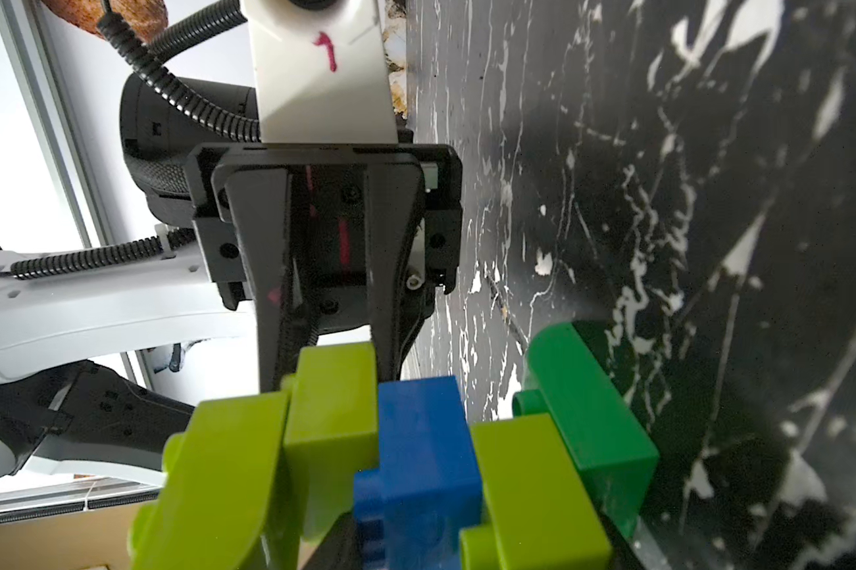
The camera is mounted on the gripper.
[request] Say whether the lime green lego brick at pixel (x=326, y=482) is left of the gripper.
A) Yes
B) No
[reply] A) Yes
